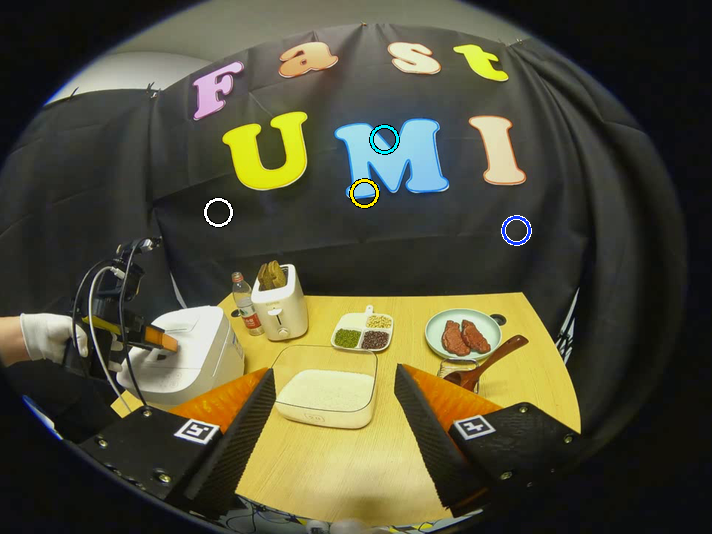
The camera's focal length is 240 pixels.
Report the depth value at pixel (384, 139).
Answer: Around 65.2 centimeters.
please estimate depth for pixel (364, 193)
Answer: Somewhere near 73.4 centimeters.
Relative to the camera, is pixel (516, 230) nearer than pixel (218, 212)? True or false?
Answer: true
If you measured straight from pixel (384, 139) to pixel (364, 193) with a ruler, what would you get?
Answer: My estimate is 21.4 centimeters.
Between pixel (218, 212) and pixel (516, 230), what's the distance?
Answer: Estimated: 112.1 centimeters.
